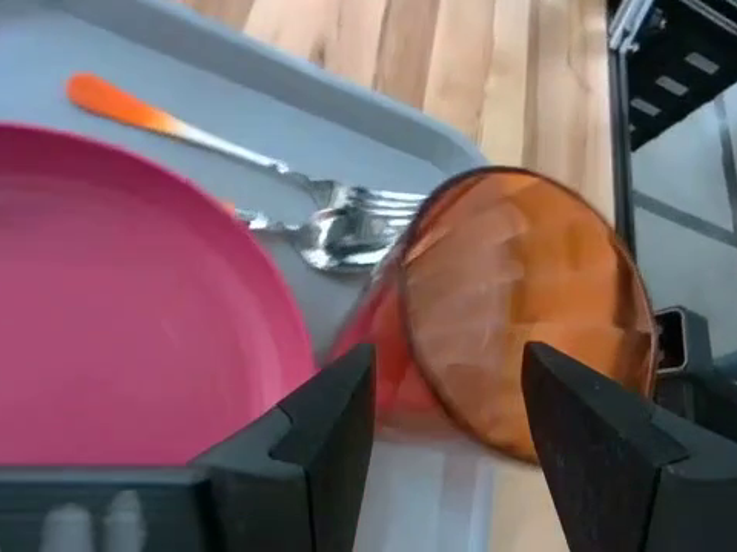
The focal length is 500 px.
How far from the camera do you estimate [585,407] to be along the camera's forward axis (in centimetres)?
7.3

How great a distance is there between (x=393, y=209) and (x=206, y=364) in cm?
14.6

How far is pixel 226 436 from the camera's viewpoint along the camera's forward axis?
0.226 metres

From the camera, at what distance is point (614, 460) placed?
0.066 m

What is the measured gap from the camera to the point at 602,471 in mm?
69

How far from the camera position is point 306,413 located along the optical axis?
0.071 metres

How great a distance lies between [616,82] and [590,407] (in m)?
0.485

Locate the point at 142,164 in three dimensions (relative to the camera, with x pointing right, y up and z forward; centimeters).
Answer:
(-10.5, 5.2, 24.2)

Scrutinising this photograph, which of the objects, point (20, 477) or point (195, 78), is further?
point (195, 78)

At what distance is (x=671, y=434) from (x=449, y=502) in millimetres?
223

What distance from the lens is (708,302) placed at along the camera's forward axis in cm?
171.7

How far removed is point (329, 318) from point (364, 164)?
0.353ft

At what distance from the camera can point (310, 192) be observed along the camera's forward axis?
302mm

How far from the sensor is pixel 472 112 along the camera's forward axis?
37.8 centimetres

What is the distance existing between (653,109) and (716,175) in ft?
5.732

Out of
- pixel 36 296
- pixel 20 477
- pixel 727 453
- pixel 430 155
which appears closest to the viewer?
pixel 20 477

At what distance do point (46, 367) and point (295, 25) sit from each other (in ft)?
0.858

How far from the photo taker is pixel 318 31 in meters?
0.352

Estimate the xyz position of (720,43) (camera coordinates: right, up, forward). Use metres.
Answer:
(0.414, 0.274, 0.548)

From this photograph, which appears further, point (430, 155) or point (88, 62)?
point (430, 155)

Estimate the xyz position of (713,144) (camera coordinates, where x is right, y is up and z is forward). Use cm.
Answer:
(151.9, 58.0, 206.2)

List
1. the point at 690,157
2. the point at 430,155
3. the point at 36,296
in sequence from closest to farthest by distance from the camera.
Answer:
the point at 36,296, the point at 430,155, the point at 690,157

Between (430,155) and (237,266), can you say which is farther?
(430,155)
